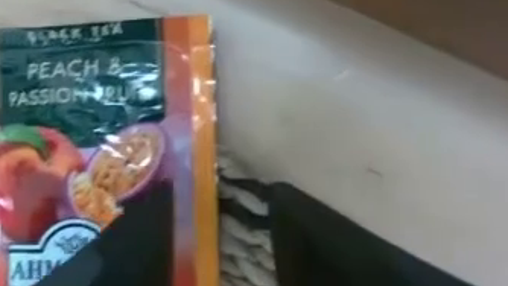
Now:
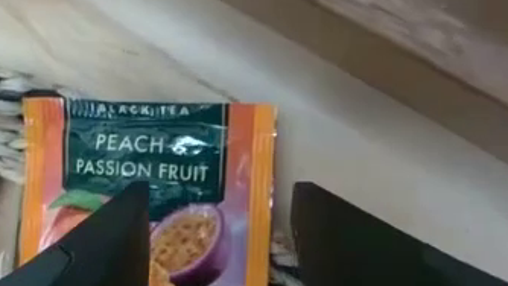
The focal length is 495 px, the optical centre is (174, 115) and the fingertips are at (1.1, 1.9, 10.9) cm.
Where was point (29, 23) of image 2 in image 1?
out of view
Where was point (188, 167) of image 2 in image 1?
[126, 87]
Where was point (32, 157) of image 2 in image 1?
out of view
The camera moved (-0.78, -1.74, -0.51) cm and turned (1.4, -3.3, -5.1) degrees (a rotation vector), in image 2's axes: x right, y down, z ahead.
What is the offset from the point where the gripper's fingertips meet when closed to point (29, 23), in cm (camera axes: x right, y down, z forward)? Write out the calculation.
Match in image 1: out of view, so can't triangulate
Depth ≈ 14.8 cm
Right of the camera = (x - centre x) · depth / focal length = (29 - 174) · 14.8 / 495 = -4.3 cm
Down from the camera = (y - centre y) · depth / focal length = (23 - 115) · 14.8 / 495 = -2.8 cm
Offset = (right, down, depth) - fingertips = (-4.3, -2.8, 14.8) - (1.1, 1.9, 10.9) = (-5.4, -4.7, 3.9) cm
Between the fingers? no
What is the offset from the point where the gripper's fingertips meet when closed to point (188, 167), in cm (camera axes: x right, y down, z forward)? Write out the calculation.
Match in image 1: (126, 87)
Lens distortion: small
Without the rotation = (126, 87) rotated by (-1.4, 3.3, 5.1) degrees = (157, 96)
Disparity in y = 96 - 167 = -71 px
Pixels from centre = 96 - 115 = -19 px
Depth = (focal length · move down - pixels from centre · move ahead) / disparity = (495 · (-1.74) - (-19) · (-0.51)) / (-71) = (-861.3 - 9.69) / (-71) = -870.99 / (-71) = 12.3 cm
Right of the camera = (x - centre x) · depth / focal length = (188 - 174) · 12.3 / 495 = 0.3 cm
Down from the camera = (y - centre y) · depth / focal length = (167 - 115) · 12.3 / 495 = 1.3 cm
Offset = (right, down, depth) - fingertips = (0.3, 1.3, 12.3) - (1.1, 1.9, 10.9) = (-0.8, -0.6, 1.4) cm
Between the fingers? maybe
